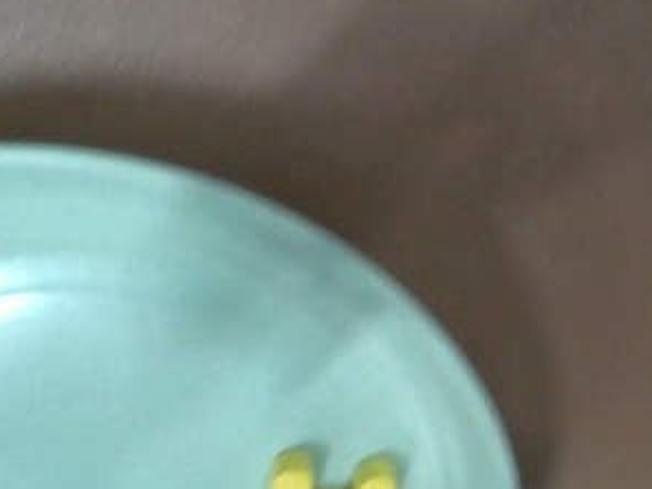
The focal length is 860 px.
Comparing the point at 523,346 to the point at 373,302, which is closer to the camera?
the point at 373,302

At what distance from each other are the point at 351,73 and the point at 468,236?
45 millimetres

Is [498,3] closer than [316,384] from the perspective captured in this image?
Yes

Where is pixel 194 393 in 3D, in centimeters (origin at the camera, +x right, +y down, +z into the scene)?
(-2.9, 3.4, 20.3)

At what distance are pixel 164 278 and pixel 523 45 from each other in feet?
0.298

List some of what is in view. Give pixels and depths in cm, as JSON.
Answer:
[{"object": "green plate", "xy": [27, 384], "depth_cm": 20.4}]

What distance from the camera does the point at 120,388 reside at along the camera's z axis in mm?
204

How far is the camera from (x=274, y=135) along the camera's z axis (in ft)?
0.602

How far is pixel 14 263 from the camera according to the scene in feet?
0.624

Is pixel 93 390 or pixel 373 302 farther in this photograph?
pixel 93 390

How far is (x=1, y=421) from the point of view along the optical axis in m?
0.208

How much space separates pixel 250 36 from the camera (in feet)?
0.576

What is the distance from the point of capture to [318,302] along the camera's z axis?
187mm

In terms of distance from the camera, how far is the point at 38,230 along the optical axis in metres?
0.184

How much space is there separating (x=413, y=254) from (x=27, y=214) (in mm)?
79

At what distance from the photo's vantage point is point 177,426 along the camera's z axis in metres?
0.207

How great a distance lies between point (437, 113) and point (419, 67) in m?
0.010

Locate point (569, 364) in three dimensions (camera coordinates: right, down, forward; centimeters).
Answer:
(6.0, 3.0, 20.4)
